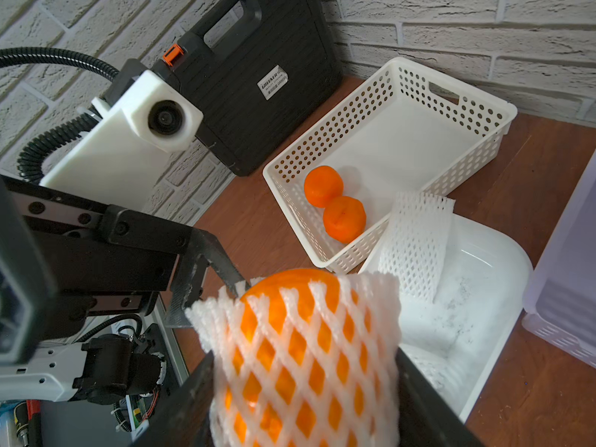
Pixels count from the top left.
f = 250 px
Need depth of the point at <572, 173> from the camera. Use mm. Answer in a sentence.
It's 327 mm away.
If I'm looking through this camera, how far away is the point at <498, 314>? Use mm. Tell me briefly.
About 291 mm from the camera.
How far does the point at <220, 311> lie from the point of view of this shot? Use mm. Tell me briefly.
About 82 mm from the camera.
